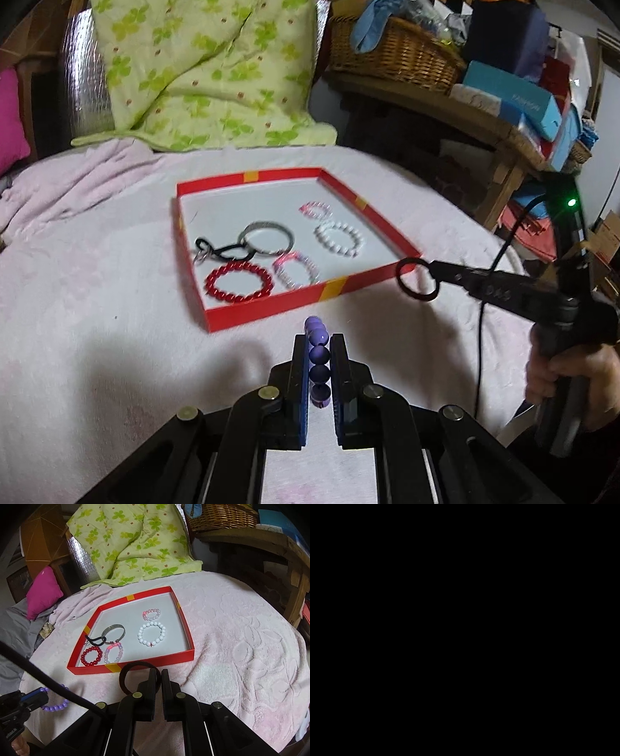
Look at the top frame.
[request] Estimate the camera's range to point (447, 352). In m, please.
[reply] 0.233
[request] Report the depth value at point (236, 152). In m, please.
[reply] 0.598
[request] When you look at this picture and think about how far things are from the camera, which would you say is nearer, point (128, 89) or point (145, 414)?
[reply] point (145, 414)
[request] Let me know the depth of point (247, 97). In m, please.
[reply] 0.717
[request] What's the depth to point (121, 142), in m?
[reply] 0.435
